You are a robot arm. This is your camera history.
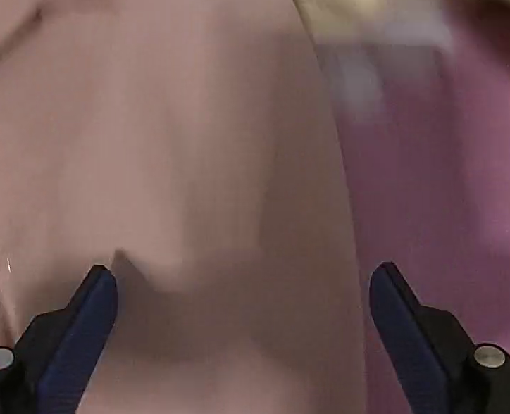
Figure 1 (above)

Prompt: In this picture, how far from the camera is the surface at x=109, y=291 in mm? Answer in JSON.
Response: {"estimate_mm": 112}

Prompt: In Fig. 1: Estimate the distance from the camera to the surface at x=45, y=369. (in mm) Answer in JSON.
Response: {"estimate_mm": 71}

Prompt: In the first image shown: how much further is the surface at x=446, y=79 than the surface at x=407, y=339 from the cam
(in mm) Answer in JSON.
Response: {"estimate_mm": 80}

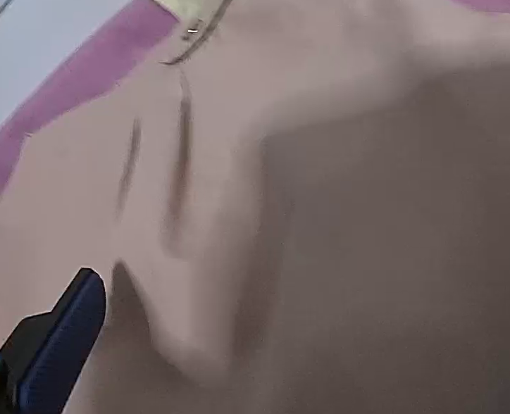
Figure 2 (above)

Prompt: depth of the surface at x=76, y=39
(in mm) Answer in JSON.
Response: {"estimate_mm": 400}

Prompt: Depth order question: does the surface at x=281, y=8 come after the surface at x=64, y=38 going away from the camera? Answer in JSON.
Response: {"estimate": false}

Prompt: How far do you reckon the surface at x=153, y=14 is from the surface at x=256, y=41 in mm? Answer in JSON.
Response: {"estimate_mm": 246}

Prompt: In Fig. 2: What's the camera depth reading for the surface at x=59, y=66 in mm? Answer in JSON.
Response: {"estimate_mm": 422}

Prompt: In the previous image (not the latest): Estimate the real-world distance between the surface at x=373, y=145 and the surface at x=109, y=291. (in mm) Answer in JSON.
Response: {"estimate_mm": 118}

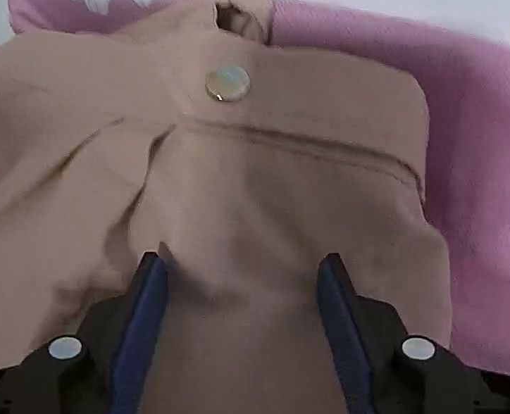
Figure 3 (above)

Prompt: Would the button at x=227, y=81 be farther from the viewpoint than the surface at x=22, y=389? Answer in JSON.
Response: {"estimate": true}

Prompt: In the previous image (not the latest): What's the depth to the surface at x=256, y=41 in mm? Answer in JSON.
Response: {"estimate_mm": 168}

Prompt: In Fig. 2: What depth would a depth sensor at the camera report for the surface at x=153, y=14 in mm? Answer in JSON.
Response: {"estimate_mm": 365}

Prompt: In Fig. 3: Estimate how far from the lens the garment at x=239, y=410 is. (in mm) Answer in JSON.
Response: {"estimate_mm": 99}

